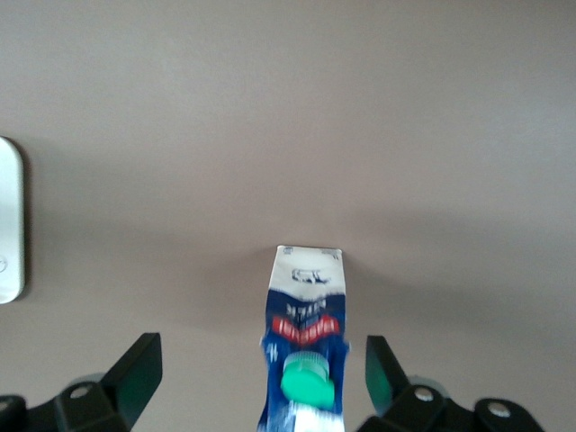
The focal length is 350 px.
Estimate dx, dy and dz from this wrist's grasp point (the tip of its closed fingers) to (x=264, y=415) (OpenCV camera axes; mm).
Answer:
(-6, 71, 65)

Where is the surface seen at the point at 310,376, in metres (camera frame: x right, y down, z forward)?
(0.012, 0.098, 0.213)

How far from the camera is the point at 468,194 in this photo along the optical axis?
383mm

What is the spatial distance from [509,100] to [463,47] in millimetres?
73

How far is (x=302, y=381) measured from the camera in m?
0.21

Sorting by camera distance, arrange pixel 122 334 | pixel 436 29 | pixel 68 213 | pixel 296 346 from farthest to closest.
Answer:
pixel 122 334 > pixel 68 213 > pixel 436 29 > pixel 296 346

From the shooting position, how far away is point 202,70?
38.2 cm

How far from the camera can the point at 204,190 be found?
1.346ft

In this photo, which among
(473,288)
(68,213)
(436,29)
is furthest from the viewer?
(68,213)

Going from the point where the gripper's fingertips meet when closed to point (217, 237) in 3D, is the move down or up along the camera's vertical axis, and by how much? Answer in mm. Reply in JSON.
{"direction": "up", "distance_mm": 36}

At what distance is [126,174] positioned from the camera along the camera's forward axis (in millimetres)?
415

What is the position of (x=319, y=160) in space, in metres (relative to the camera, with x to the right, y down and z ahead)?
(0.033, -0.064, 0.390)

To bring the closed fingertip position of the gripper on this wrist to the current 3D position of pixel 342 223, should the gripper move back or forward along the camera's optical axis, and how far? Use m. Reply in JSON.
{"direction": "forward", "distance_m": 0.239}

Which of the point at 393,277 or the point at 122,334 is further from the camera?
the point at 122,334

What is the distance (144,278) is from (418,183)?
1.154 feet

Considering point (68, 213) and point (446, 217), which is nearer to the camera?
point (446, 217)

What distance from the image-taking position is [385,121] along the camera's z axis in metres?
0.38

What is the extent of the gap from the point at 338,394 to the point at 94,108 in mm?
398

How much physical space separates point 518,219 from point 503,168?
60 mm

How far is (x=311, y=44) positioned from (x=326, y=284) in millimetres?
249

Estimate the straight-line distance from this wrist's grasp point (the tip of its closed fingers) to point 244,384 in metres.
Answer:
0.34

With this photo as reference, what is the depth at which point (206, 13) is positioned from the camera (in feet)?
1.21

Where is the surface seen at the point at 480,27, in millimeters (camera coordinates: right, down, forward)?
(192, -192, 348)

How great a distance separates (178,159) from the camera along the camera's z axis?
1.330 ft

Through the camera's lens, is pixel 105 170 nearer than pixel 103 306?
Yes

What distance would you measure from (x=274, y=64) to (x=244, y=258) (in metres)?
0.22

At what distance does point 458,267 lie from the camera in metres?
0.40
